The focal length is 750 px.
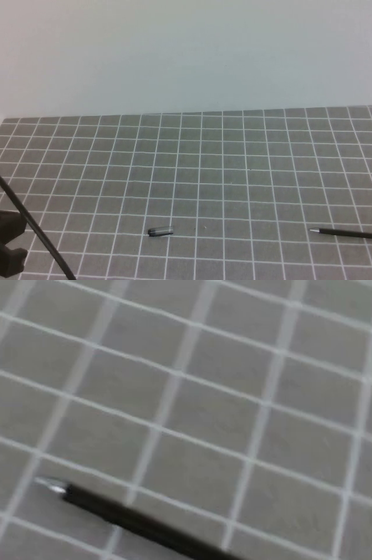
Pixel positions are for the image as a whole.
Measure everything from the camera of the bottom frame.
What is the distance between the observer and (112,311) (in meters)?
0.496

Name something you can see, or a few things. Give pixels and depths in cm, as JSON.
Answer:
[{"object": "pen", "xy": [183, 545], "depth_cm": 39.6}]

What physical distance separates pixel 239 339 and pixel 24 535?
0.674ft

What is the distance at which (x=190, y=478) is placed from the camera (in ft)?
1.405

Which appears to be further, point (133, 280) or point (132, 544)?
point (133, 280)

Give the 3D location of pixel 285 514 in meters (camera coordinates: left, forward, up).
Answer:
(-0.055, 0.428, -0.053)

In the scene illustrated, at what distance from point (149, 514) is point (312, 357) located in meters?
0.171

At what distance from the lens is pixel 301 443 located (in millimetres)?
463

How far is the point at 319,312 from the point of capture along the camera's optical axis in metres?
0.539

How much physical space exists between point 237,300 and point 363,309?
0.091 metres

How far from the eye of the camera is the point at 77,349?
469 millimetres

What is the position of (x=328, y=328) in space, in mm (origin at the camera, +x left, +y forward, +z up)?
(-95, 532, 61)

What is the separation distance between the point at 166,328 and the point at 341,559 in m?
0.184

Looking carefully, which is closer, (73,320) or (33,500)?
(33,500)

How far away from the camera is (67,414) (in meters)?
0.435

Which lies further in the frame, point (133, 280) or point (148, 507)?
point (133, 280)

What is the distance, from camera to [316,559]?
0.415m

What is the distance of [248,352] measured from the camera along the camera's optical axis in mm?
500
